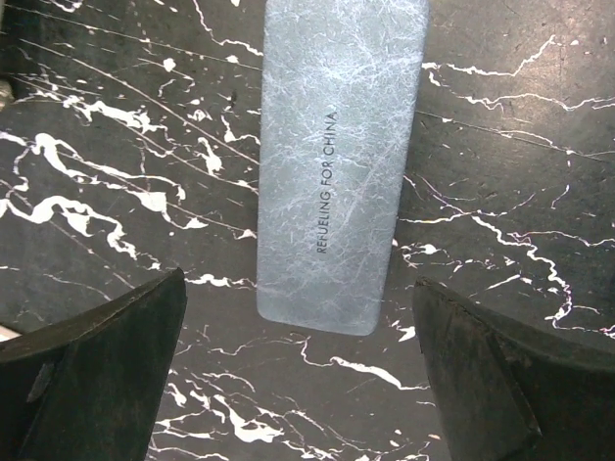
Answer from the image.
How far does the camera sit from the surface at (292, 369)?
26.2 cm
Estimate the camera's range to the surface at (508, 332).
8.9 cm
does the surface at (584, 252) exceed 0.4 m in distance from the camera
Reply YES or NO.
NO
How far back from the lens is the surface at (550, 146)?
18.5 cm
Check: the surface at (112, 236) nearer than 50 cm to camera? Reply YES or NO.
YES
